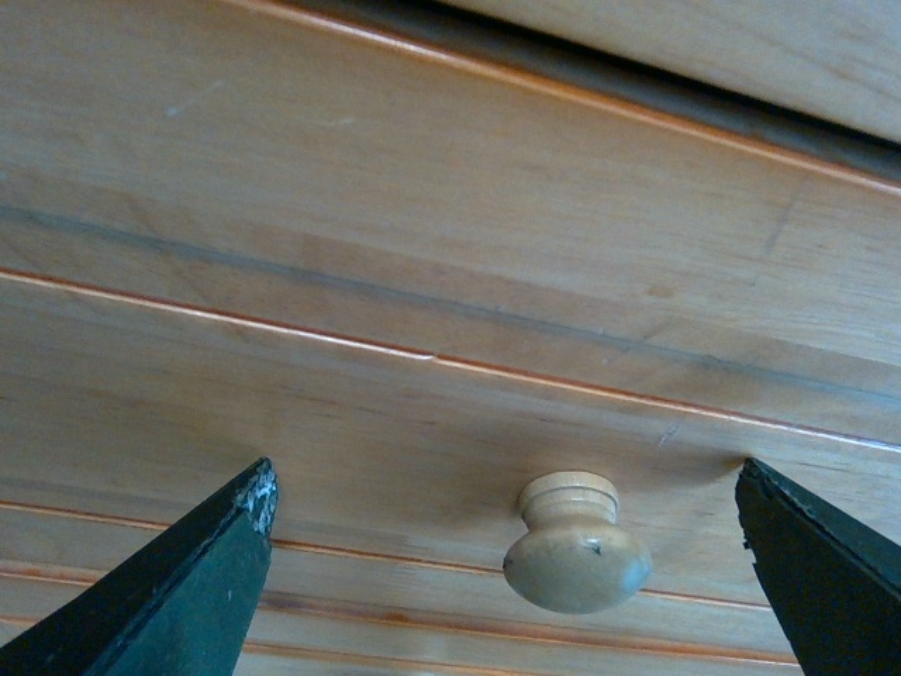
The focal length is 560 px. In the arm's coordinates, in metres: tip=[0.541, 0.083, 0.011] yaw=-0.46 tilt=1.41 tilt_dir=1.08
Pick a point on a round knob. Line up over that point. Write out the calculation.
Round knob: pixel (575, 547)
Spot straight below the gripper: (495, 470)
Gap right in the picture: about 0.012 m
Gap up in the picture: about -0.014 m
Picture right, in the arm's axes = (cos(yaw), sin(yaw)) = (cos(-0.46), sin(-0.46)) = (0.896, -0.444)
Picture up, in the arm's axes = (-sin(yaw), cos(yaw)) = (0.444, 0.896)
Move = gap right * picture right + gap up * picture up = 0.012 * (0.896, -0.444) + (-0.014) * (0.444, 0.896) = (0.005, -0.018) m
Target = tip + move = (0.541, 0.083) + (0.005, -0.018) = (0.546, 0.065) m
Length of the move = sqrt(0.005^2 + (-0.018)^2) = 0.019 m
Lined up before moving (within 0.02 m)? 0.019 < 0.02, so yes
